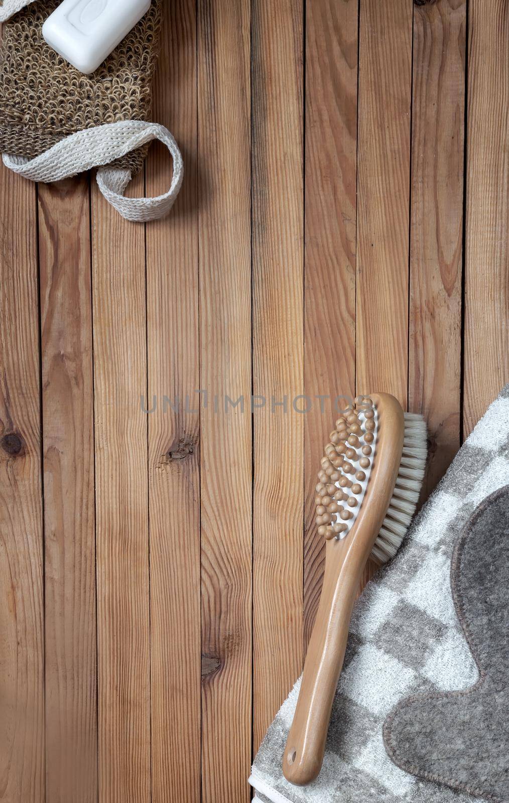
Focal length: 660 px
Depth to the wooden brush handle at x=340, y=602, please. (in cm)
Approx. 40.4 centimetres.
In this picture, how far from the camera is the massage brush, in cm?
Approx. 40.3 centimetres.
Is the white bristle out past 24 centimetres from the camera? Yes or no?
Yes.
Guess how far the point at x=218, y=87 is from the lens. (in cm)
Approx. 46.1 centimetres.
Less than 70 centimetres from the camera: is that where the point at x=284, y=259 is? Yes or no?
Yes.
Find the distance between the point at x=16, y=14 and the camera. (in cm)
Approx. 43.2 centimetres.
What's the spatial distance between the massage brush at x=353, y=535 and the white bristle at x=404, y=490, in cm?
Approx. 4.7 centimetres.
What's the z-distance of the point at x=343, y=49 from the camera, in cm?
Approx. 45.9 centimetres.
